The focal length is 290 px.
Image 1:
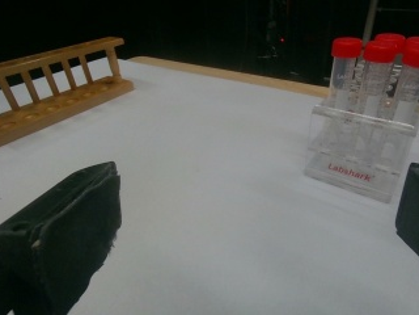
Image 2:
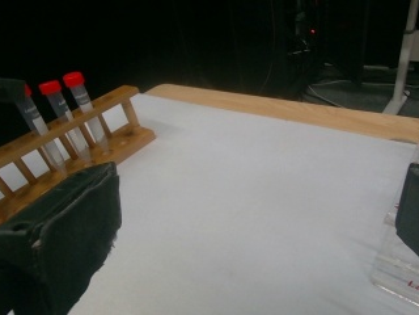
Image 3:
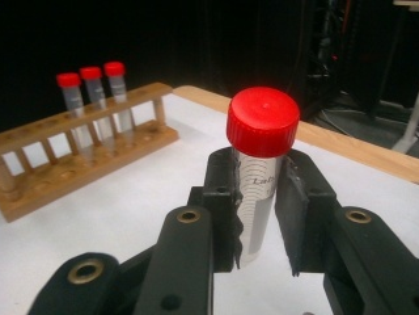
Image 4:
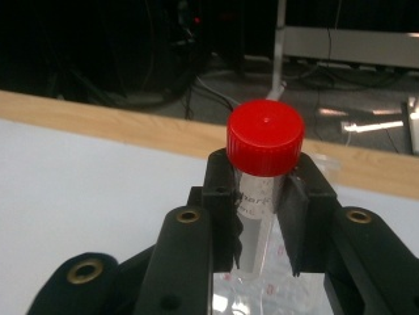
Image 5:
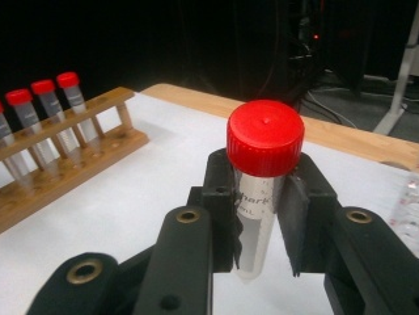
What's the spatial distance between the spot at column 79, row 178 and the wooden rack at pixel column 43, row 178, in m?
The distance from the spot at column 79, row 178 to the wooden rack at pixel column 43, row 178 is 0.046 meters.
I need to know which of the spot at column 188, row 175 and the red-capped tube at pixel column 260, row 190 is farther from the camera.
Of the spot at column 188, row 175 and the red-capped tube at pixel column 260, row 190, the more remote from the camera is the spot at column 188, row 175.
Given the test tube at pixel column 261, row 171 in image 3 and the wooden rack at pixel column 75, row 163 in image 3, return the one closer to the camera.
Out of the test tube at pixel column 261, row 171 in image 3 and the wooden rack at pixel column 75, row 163 in image 3, closest to the camera is the test tube.
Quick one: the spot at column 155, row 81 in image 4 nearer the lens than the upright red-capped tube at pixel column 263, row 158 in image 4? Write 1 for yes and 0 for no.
0
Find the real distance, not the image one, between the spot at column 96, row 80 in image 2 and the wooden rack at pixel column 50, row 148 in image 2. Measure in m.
The straight-line distance between the spot at column 96, row 80 in image 2 and the wooden rack at pixel column 50, row 148 in image 2 is 1.017 meters.
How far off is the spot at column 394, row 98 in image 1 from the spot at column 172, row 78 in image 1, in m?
Between the spot at column 172, row 78 in image 1 and the spot at column 394, row 98 in image 1, the distance is 0.414 meters.
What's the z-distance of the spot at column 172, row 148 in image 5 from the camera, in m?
The distance from the camera to the spot at column 172, row 148 in image 5 comes out to 0.427 meters.
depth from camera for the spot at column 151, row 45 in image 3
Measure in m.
The spot at column 151, row 45 in image 3 is at a depth of 1.389 meters.
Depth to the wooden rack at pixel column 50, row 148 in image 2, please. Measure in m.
The distance between the lens and the wooden rack at pixel column 50, row 148 in image 2 is 0.379 meters.
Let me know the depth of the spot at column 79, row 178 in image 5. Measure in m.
From where the picture was taken, the spot at column 79, row 178 in image 5 is about 0.386 meters away.
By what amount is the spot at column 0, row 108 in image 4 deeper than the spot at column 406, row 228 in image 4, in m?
Relative to the spot at column 406, row 228 in image 4, the spot at column 0, row 108 in image 4 is further back by 0.282 meters.
